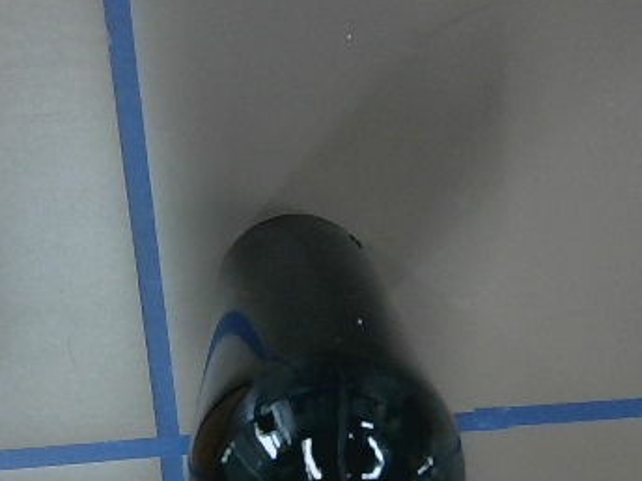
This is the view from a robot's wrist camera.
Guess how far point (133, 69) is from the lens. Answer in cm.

Along the camera's viewing axis, point (133, 69) is 33.9 centimetres out.

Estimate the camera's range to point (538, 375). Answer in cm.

Measured from the camera, point (538, 375) is 39.0 centimetres away.

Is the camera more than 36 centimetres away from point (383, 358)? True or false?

false

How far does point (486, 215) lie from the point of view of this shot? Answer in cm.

Looking through the camera, point (486, 215) is about 36.7 centimetres away.

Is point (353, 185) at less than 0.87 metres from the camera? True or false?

true

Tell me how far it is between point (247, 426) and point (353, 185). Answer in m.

The direct distance between point (247, 426) and point (353, 185) works out to 0.166 metres.

